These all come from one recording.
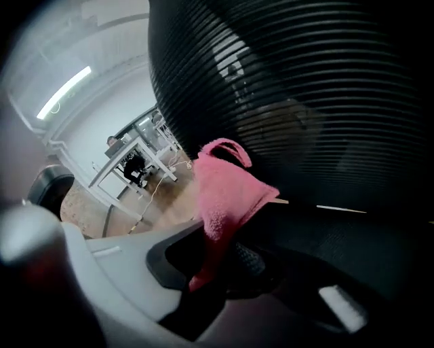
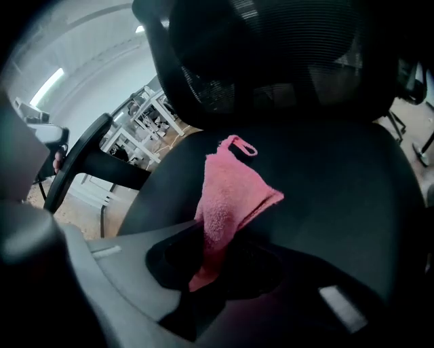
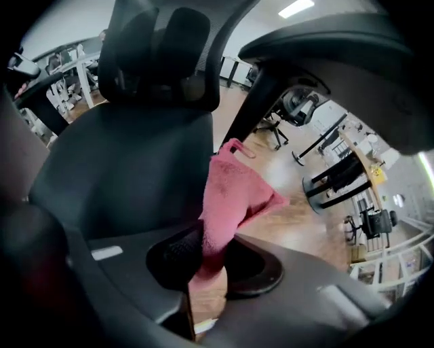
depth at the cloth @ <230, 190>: 9 centimeters
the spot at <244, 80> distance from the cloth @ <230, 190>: 400 centimeters
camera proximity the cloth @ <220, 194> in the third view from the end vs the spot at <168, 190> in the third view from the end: The cloth @ <220, 194> in the third view from the end
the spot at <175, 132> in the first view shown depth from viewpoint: 10 centimeters
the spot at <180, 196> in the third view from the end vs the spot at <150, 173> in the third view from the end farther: The spot at <150, 173> in the third view from the end
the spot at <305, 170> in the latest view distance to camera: 126 centimeters
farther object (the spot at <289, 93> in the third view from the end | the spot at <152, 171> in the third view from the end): The spot at <152, 171> in the third view from the end
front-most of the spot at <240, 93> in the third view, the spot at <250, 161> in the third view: The spot at <250, 161> in the third view
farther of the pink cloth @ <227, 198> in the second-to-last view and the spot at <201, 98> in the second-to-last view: The spot at <201, 98> in the second-to-last view
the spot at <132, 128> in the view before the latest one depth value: 243 centimeters
